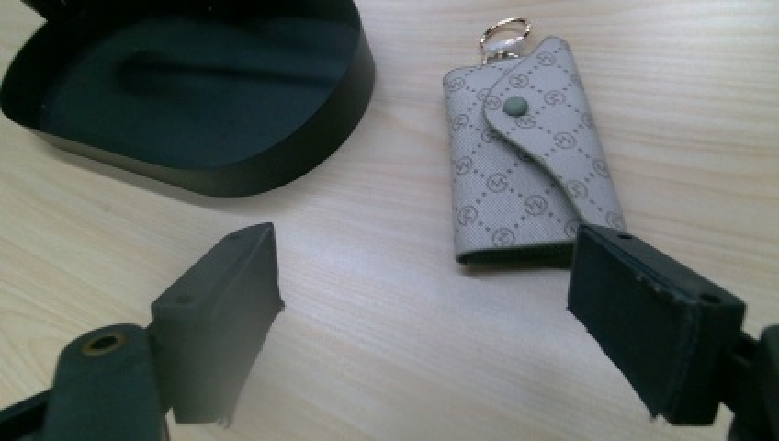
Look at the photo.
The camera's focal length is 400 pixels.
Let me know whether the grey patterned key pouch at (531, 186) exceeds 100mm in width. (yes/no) no
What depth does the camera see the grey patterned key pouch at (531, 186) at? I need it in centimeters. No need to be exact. 16
